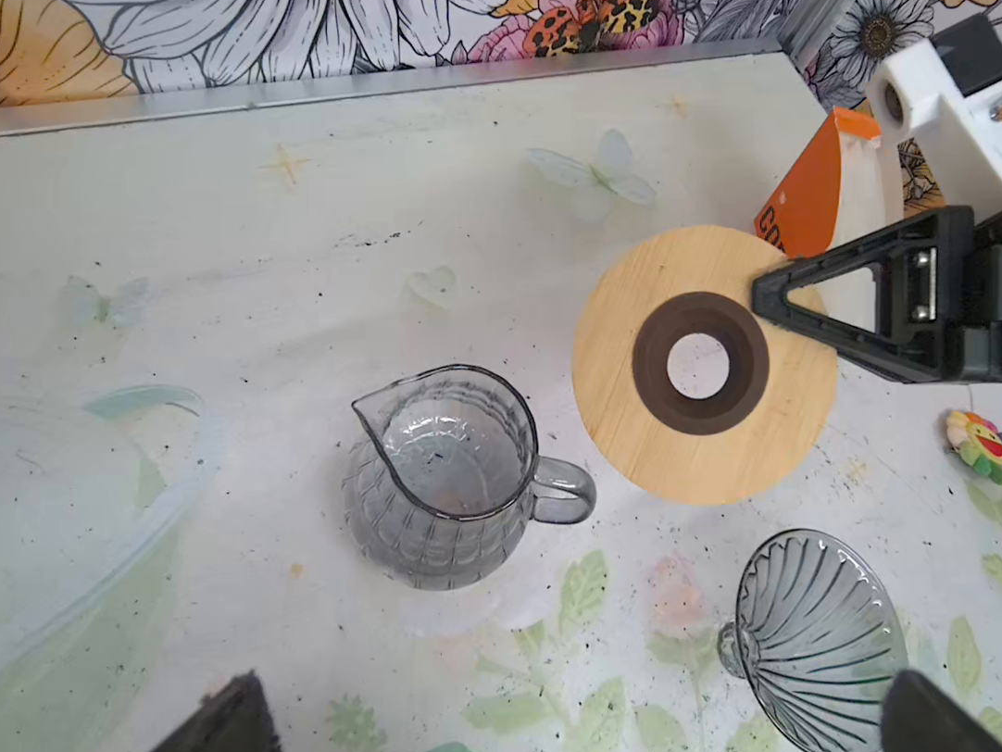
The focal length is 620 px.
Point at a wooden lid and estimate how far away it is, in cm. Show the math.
Pixel: (710, 450)
Endpoints: (637, 246), (761, 490)
Size in the image = sqrt((761 - 637)^2 + (490 - 246)^2) = 274 px
Physical size ≈ 12.2 cm
Distance = focal length * physical size / size in the image = 620 * 12.2 / 274 = 27.6 cm
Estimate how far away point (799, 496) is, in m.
0.479
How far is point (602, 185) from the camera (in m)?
0.550
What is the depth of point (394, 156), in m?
0.489
